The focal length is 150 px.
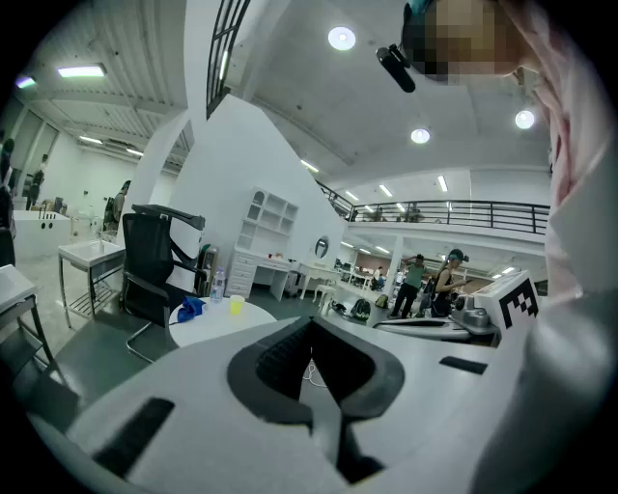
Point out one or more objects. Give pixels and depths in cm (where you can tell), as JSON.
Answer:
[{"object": "black office chair", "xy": [154, 270]}, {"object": "blue cloth", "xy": [189, 308], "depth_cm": 48.3}]

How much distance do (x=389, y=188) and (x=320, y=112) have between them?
4.672 meters

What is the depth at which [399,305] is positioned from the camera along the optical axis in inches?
118.27

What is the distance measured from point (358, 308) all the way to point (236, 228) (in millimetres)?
2795

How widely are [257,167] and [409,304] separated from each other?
4.401 meters

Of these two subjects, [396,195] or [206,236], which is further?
[396,195]

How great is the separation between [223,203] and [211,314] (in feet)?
7.477

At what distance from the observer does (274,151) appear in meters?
2.628

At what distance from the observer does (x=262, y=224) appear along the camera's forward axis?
2548 mm

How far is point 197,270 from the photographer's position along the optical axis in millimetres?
1014

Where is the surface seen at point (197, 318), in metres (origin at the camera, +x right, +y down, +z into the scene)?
(-0.460, 0.306, 0.481)

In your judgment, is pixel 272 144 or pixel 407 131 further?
pixel 407 131

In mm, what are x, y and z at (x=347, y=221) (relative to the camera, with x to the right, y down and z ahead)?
(1696, -1049, 6144)

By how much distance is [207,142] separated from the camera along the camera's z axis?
1.950m

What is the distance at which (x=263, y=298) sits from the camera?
242.9cm

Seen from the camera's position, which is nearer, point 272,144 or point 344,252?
point 272,144

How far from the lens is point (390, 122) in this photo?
3.655 meters

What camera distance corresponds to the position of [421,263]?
9.632 feet
